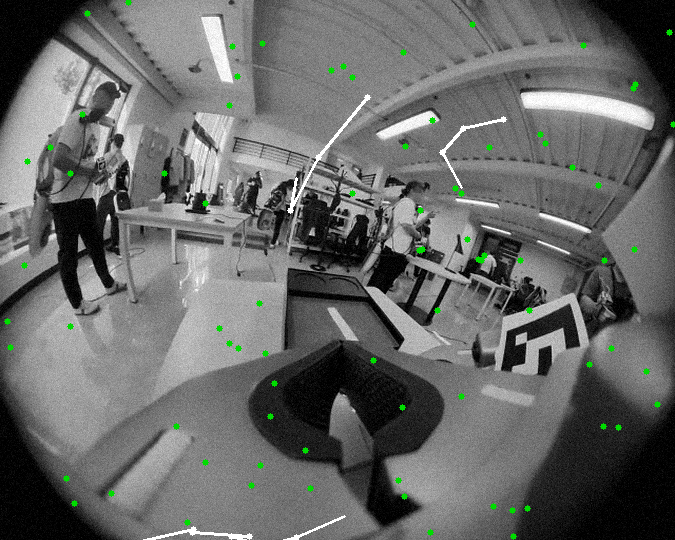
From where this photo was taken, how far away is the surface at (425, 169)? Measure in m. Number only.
8.39
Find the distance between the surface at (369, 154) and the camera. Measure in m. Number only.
9.28
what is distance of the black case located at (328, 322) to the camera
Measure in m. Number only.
0.70
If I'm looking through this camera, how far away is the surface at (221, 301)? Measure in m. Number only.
0.80
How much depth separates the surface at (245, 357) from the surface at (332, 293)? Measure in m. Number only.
0.32
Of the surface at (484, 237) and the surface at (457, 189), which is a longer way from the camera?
surface at (484, 237)
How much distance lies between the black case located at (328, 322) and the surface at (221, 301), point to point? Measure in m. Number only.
0.66
